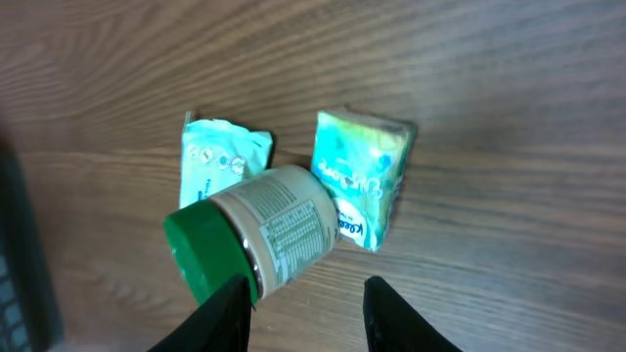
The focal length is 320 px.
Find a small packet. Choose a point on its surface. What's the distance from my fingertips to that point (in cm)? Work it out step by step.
Where the fingertips would meet: at (309, 291), depth ≈ 9.5 cm
Small packet: at (364, 143), depth ≈ 16.8 cm
Ahead = object depth - fingertip depth = 16.8 - 9.5 = 7.3 cm
Right of the fingertips ≈ 2.9 cm
Down from the fingertips ≈ -5.2 cm
Straight-line distance = √(ahead² + right² + down²) = √(7.3² + 2.9² + (-5.2)²) = 9.4 cm
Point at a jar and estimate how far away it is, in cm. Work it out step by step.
Pixel: (255, 233)
Edges: (182, 272), (332, 203)
Size in pixels = √((332 - 182)² + (272 - 203)²) = 165 px
True size ≈ 8.9 cm
Distance from the camera = focal length × true size / size in pixels = 320 × 8.9 / 165 = 17.3 cm
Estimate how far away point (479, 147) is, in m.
0.171
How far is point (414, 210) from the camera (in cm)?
19.6
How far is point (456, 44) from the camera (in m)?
0.164
